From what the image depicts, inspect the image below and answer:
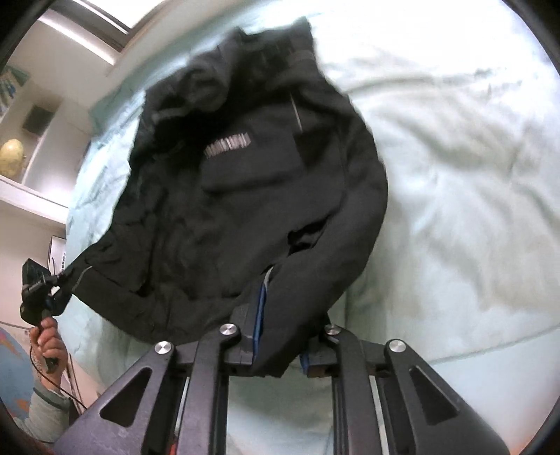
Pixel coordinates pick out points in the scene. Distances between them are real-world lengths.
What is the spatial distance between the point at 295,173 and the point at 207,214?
0.399ft

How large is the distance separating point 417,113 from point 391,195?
0.381ft

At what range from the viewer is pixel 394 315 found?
167 millimetres

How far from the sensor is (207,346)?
0.225 feet

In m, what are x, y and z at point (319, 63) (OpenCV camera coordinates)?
(0.064, -0.267, 0.258)

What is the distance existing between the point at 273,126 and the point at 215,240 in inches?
6.42

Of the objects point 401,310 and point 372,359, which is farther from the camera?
point 401,310

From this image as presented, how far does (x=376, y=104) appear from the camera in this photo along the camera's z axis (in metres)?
0.222

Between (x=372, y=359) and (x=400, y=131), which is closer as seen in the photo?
(x=372, y=359)

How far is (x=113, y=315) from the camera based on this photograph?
0.734 ft

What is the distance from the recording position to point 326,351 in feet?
0.242

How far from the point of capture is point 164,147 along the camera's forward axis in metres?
0.314

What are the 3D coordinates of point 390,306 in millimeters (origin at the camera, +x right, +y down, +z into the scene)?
(102, 66, 171)

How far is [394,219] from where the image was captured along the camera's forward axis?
0.189 metres

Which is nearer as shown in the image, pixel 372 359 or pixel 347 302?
pixel 372 359

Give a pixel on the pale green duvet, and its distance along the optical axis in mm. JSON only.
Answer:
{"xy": [455, 175], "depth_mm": 167}

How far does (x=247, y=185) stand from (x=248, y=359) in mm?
210

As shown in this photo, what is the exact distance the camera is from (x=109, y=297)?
22.7 cm
